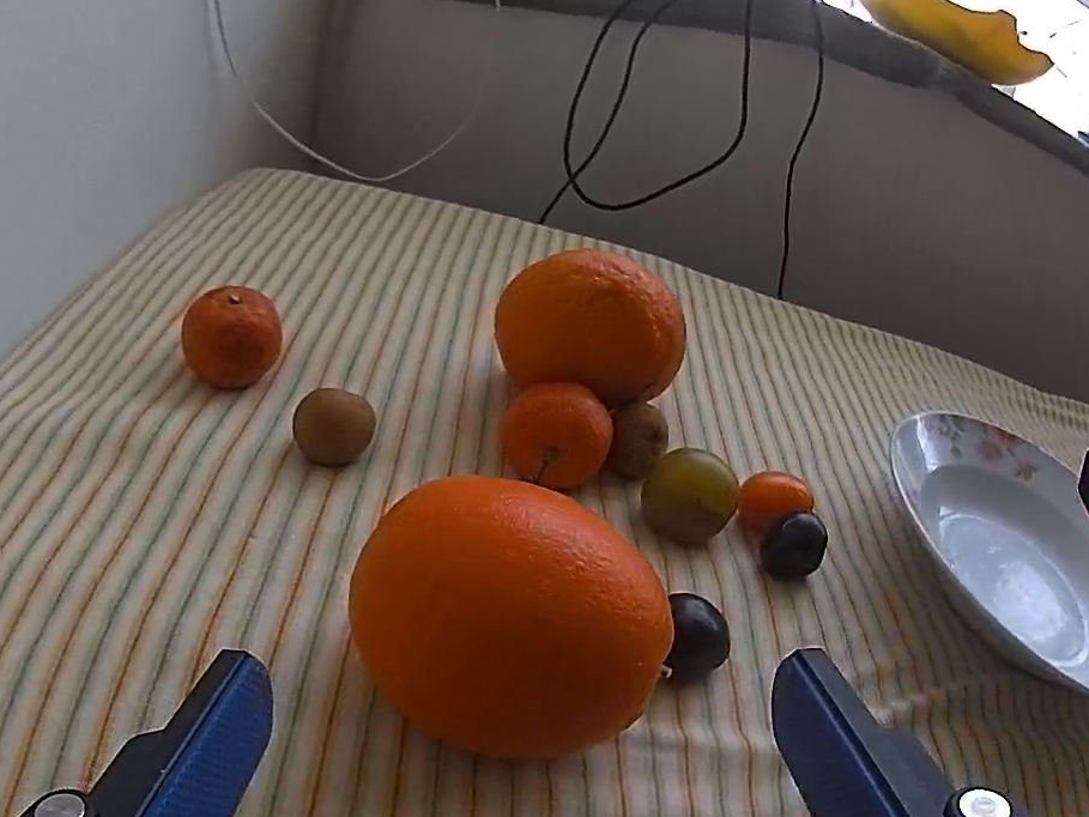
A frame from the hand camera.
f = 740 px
If the arm adds an item to the right end of the row formed by the green plum and the big orange at column 509, row 617, which one does it go next to, the green plum or the big orange at column 509, row 617?
(1) the green plum
(2) the big orange
Answer:
(1) the green plum
Starting your eye at the green plum in the image and moving it to the big orange at column 509, row 617, does your gaze move left or right?
(1) left
(2) right
Answer:
(1) left
Would a line sliding down from the top of the photo reach the big orange at column 509, row 617 before the green plum?
(1) no
(2) yes
Answer:
(1) no
Should the photographer's focus distance for the green plum be set nearer or farther compared with that for the big orange at column 509, row 617?
(1) nearer
(2) farther
Answer:
(2) farther
Scanning this photo from bottom to top, which of the big orange at column 509, row 617 or the mandarin at column 556, row 436 do you reach last?
(1) the big orange
(2) the mandarin
Answer:
(2) the mandarin
After exchanging the positions of the big orange at column 509, row 617 and the green plum, would the camera see the green plum as the more distant of the two?
(1) no
(2) yes
Answer:
(1) no
